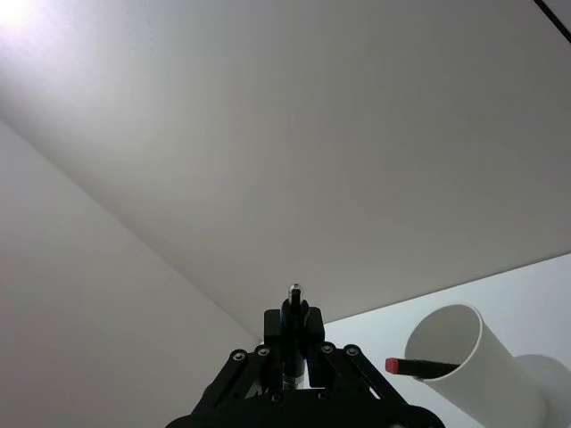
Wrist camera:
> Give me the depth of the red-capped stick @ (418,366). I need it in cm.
I'd estimate 30.9 cm.
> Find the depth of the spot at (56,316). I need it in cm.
It's about 82.2 cm away.
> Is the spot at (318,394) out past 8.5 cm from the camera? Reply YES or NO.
YES
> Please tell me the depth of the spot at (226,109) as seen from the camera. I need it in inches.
Looks like 21.7 in.
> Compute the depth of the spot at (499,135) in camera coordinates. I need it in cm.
About 38.5 cm from the camera.
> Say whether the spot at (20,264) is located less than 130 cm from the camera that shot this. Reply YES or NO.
YES
